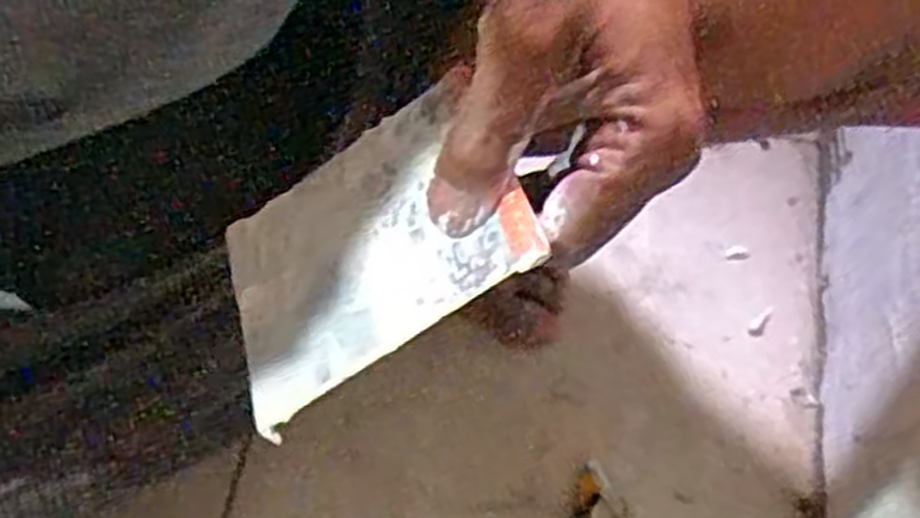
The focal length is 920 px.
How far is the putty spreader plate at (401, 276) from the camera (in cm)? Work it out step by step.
Endpoints: (250, 397), (529, 204)
True size ≈ 10.5 cm
Size in the image = √((529 − 250)² + (397 − 204)²) = 339 px
Depth = focal length × true size ÷ size in the image = 920 × 10.5 ÷ 339 = 28.5 cm
